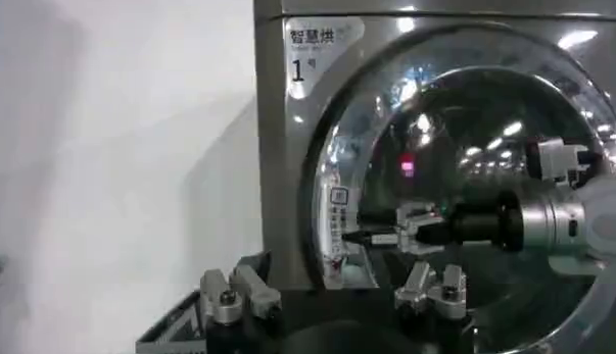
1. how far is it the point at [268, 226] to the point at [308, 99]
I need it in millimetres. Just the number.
203
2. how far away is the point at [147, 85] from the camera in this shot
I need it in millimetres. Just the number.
1208
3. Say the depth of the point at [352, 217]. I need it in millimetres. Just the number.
515
